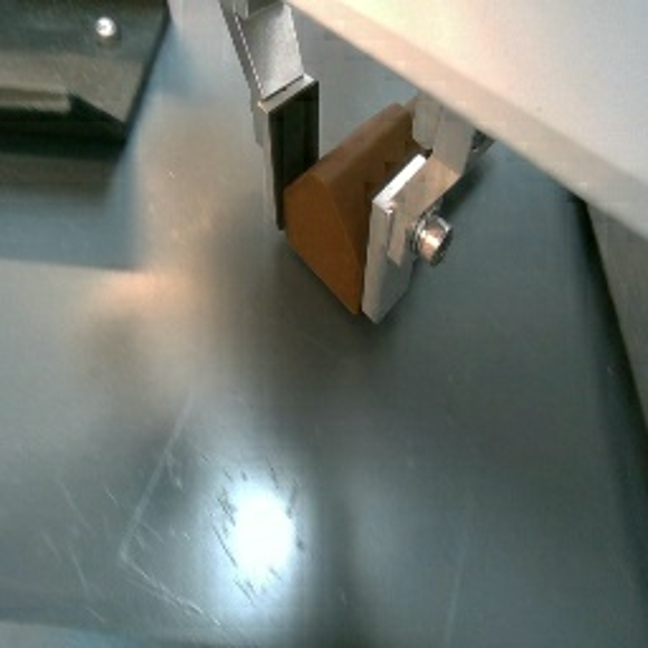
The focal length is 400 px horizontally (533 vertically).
* **viewer distance to pixel 41,180:** 17 cm
* **farther from viewpoint pixel 618,69 vs pixel 62,494:** pixel 62,494
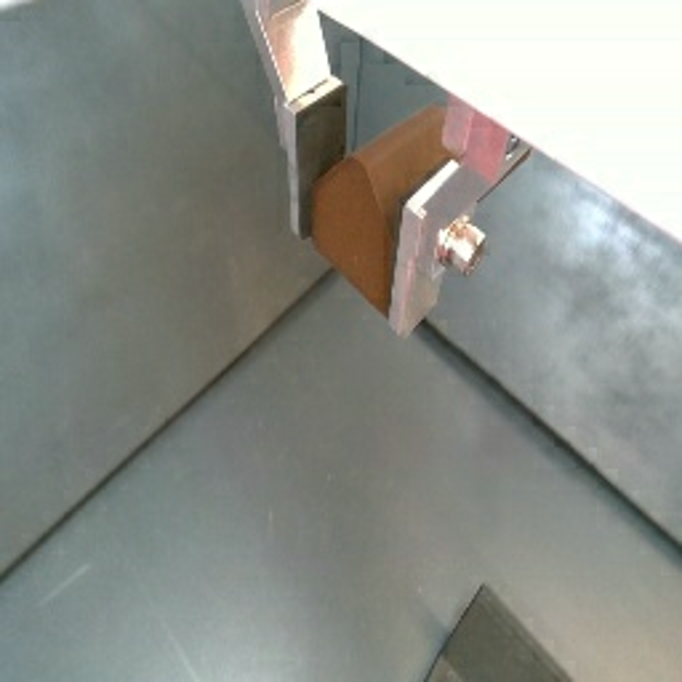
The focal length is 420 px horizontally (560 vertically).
* **viewer distance to pixel 225,475:** 29 cm
* **farther from viewpoint pixel 600,177 vs pixel 233,73:** pixel 233,73
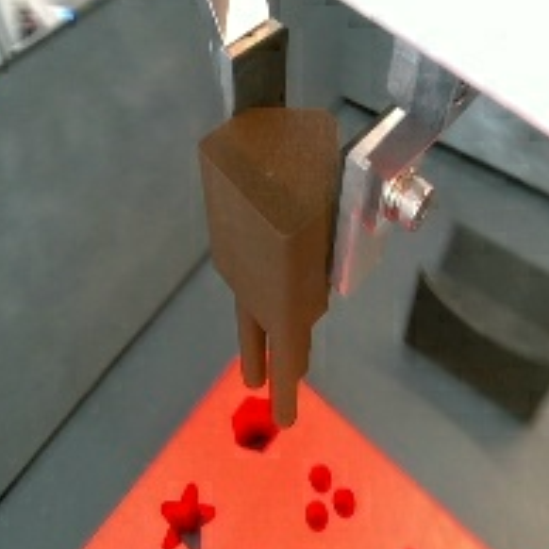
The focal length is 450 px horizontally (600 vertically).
* **viewer distance to pixel 258,346:** 19 cm
* **farther from viewpoint pixel 261,281 vs pixel 89,157:** pixel 89,157
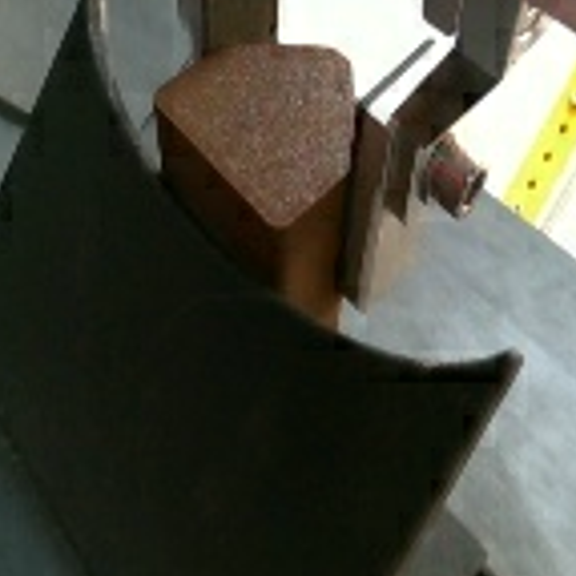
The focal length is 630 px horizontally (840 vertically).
* **viewer distance to pixel 396,134:** 10 cm
* **farther from viewpoint pixel 231,155 vs pixel 400,26:** pixel 400,26
